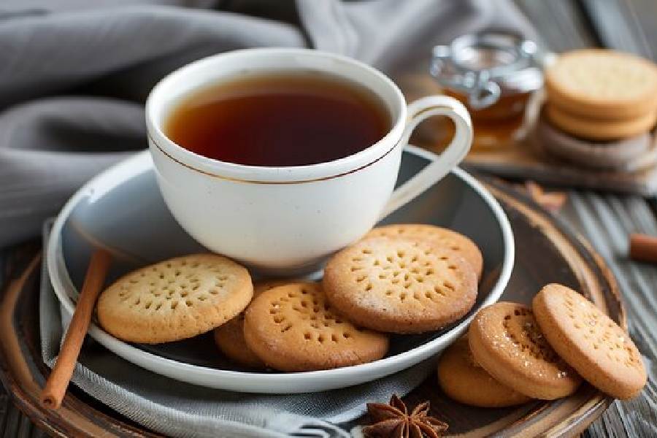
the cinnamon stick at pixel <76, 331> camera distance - 484 millimeters
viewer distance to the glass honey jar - 677 millimeters
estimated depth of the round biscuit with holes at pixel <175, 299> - 479 millimeters
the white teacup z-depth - 483 millimeters
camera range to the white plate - 558 millimeters
